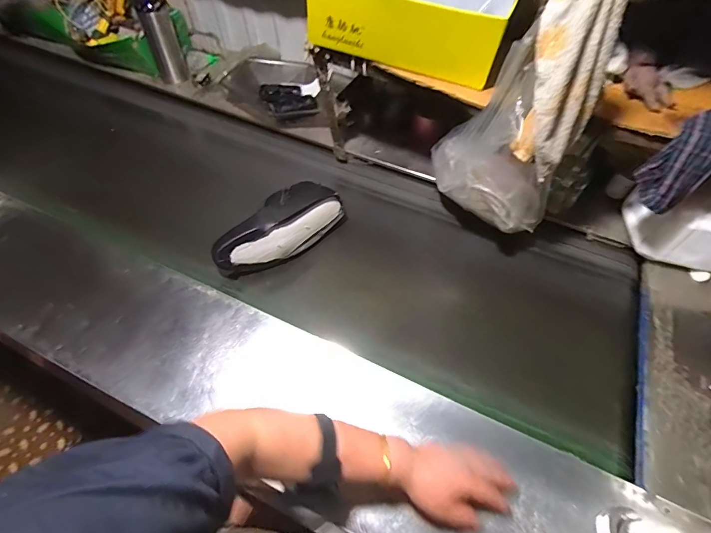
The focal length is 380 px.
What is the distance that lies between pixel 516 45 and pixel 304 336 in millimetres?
561

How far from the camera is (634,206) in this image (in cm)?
82.2

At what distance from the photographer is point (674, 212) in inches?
27.40

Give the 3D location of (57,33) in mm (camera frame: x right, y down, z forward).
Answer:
(-821, -643, 1059)

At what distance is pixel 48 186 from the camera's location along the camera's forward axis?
3.720 ft

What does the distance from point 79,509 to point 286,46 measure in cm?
115.5

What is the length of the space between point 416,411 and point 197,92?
1051mm

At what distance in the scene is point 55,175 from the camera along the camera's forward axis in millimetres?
1119

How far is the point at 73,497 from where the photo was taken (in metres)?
0.223

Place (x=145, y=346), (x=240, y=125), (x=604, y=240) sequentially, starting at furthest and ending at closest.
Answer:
(x=240, y=125)
(x=604, y=240)
(x=145, y=346)

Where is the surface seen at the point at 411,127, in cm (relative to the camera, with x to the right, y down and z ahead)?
(14.7, -36.9, 101.8)

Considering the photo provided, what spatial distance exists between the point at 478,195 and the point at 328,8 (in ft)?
1.383

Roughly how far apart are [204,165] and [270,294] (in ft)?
2.248

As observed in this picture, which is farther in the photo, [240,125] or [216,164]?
[216,164]

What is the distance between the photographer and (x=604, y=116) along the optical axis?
0.690 m

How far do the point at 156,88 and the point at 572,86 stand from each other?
1.054 meters

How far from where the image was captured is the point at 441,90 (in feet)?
2.238

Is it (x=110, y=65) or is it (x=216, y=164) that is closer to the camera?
(x=110, y=65)

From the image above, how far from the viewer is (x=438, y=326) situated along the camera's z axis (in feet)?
2.909

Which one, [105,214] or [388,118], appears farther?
[105,214]

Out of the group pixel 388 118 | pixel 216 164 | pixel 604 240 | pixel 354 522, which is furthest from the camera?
pixel 216 164

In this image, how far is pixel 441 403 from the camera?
596 millimetres

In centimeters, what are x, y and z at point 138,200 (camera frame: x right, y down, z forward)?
(-73.9, -22.3, 130.8)
